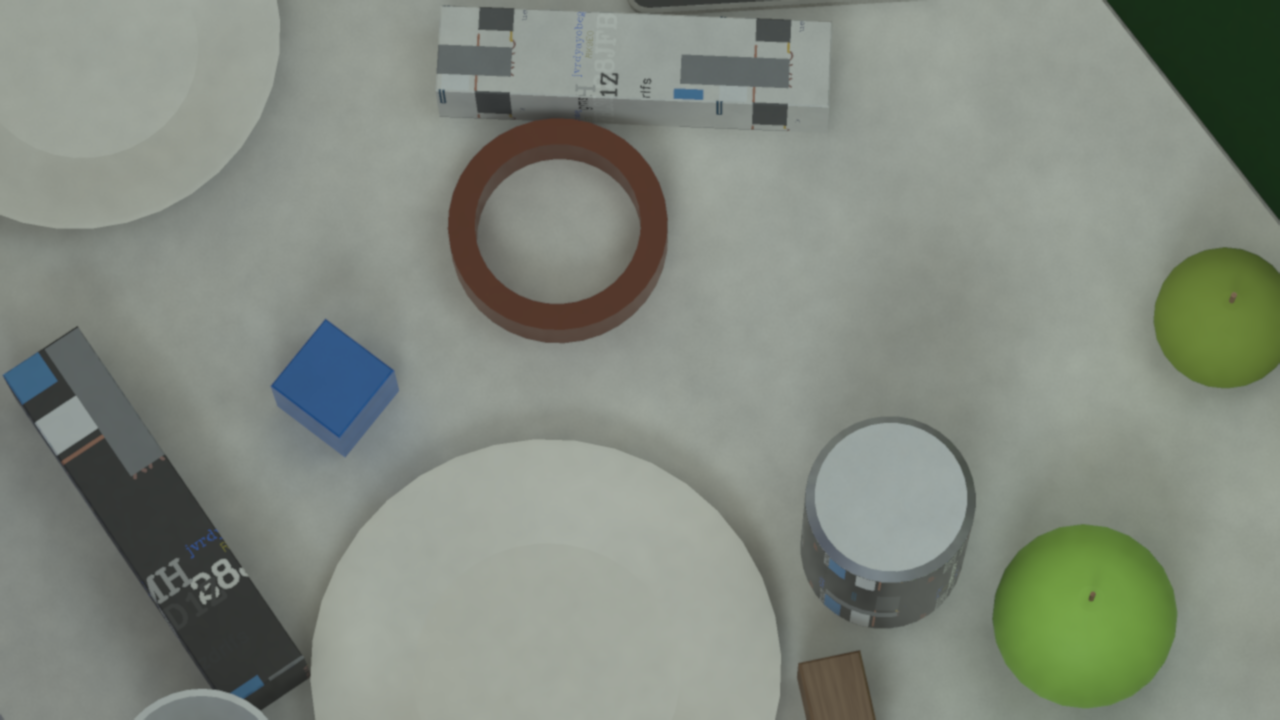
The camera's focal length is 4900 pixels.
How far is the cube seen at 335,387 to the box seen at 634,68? 0.2 m
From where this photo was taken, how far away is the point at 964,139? 2.3 m
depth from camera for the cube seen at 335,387 2.2 m
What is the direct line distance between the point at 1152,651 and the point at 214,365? 0.5 m
